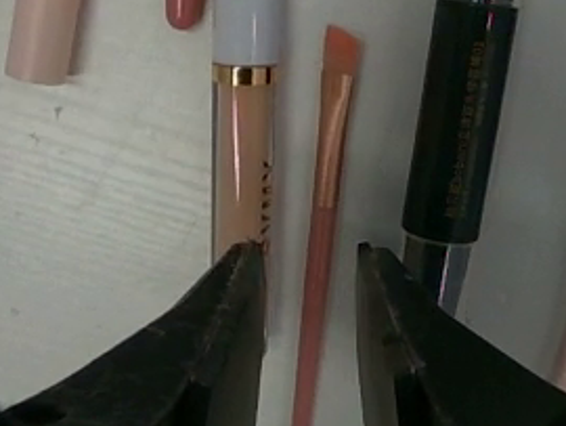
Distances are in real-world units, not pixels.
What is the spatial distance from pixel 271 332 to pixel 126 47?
0.072 meters

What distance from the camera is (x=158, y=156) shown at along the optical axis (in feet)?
0.598

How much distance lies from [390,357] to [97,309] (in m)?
0.108

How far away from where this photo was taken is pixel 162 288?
0.191 m

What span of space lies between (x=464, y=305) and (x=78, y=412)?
0.126 m

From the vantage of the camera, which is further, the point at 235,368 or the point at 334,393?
the point at 334,393

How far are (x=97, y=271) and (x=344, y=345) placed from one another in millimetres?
59

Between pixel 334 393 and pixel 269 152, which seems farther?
pixel 334 393

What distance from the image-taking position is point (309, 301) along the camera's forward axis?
0.188 meters

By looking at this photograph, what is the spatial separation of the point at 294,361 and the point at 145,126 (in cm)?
6.4

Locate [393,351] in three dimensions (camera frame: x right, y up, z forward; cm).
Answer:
(1.3, -1.6, 10.0)

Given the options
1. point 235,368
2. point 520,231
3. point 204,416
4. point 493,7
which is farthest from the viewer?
point 520,231

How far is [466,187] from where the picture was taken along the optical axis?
0.167 metres

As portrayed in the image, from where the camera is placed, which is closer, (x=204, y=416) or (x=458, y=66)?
(x=204, y=416)

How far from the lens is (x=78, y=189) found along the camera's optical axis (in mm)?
186

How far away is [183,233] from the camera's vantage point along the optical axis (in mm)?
187

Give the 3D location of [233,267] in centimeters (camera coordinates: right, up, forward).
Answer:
(-0.8, -0.8, 13.1)

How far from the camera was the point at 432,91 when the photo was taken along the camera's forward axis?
0.535ft

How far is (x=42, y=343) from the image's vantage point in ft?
0.649

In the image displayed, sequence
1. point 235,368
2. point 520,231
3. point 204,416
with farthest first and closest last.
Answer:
point 520,231 > point 235,368 > point 204,416

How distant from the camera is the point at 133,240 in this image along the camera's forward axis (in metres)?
0.189

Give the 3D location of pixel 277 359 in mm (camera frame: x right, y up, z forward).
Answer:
(-1, -34, 194)
